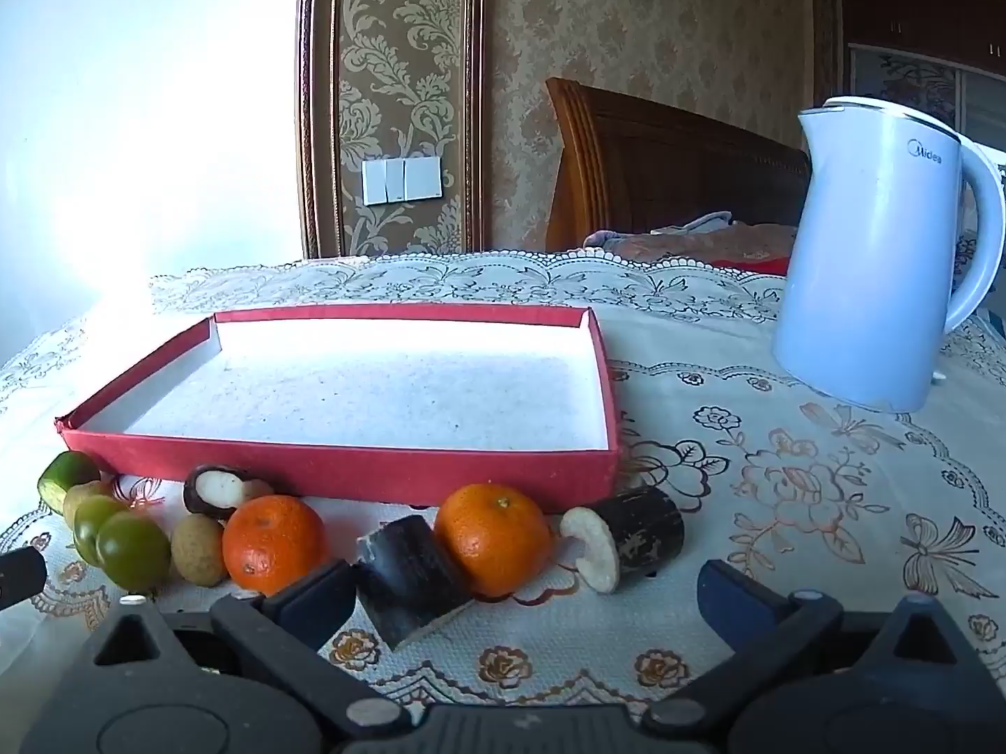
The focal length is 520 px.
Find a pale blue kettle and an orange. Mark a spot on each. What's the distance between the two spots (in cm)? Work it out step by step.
Pale blue kettle: at (868, 305), depth ≈ 30.6 cm
Orange: at (492, 528), depth ≈ 17.7 cm
Difference in the image plane ≈ 28.8 cm
Depth difference = 30.6 - 17.7 = 12.9 cm
Straight-line distance = sqrt(difference in the image plane^2 + depth difference^2) = sqrt(28.8^2 + 12.9^2) = 31.6 cm
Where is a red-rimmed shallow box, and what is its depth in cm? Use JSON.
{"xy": [373, 402], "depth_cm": 30.9}
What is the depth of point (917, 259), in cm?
27.6
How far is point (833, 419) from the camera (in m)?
0.304
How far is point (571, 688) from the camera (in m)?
0.153
